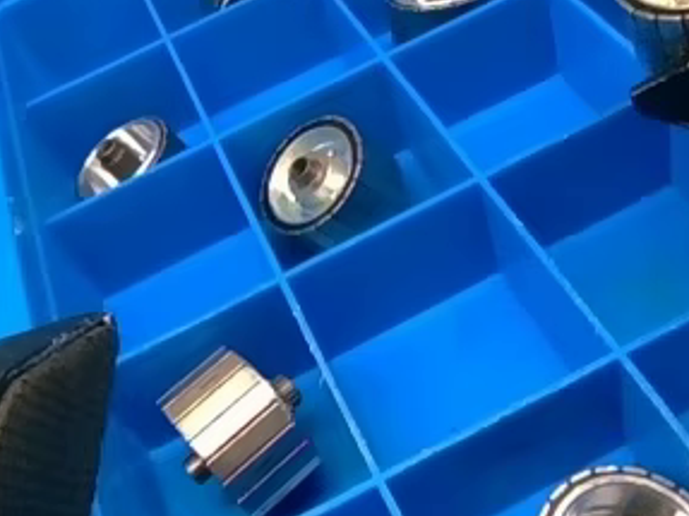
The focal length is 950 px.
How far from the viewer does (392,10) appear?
29.0cm

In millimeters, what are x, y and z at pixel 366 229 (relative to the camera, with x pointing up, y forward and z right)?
(7, 242, 5)

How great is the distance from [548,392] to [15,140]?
162mm

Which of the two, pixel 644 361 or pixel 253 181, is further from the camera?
pixel 253 181

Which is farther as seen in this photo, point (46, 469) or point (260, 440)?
point (260, 440)

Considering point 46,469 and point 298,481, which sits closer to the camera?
point 46,469

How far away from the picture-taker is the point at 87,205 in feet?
0.823

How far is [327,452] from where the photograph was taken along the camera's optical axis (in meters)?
0.221

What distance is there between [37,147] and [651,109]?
0.177 meters

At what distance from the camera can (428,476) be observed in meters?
0.189

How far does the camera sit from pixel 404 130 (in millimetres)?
266

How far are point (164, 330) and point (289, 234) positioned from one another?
45 millimetres

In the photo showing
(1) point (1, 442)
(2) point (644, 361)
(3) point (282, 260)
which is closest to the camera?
(1) point (1, 442)

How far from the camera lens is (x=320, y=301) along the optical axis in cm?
22.7

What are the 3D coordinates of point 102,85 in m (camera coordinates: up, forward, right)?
(0.053, 0.288, -0.074)

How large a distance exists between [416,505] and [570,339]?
2.03 inches

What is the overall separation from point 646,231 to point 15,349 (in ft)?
0.607

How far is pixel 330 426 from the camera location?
0.225 meters

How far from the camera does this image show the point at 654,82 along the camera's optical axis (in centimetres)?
18.8

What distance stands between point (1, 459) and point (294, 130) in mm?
189

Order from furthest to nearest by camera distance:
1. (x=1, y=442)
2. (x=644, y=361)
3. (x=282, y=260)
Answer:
(x=282, y=260) → (x=644, y=361) → (x=1, y=442)

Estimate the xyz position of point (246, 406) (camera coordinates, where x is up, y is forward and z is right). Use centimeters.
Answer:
(-3.1, 20.0, -2.0)

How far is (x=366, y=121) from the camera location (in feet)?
0.867
